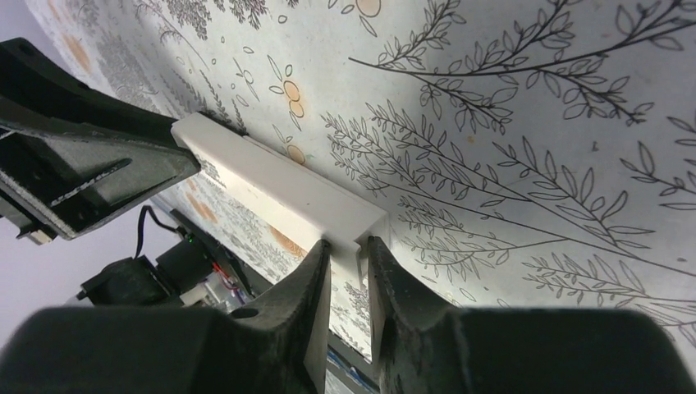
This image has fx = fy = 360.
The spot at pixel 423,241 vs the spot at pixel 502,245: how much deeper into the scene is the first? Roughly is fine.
roughly 1 in
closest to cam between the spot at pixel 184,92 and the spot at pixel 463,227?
the spot at pixel 463,227
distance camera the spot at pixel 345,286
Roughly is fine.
roughly 9 in
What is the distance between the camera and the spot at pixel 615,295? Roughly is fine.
roughly 4 in
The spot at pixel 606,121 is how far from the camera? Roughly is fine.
roughly 3 in
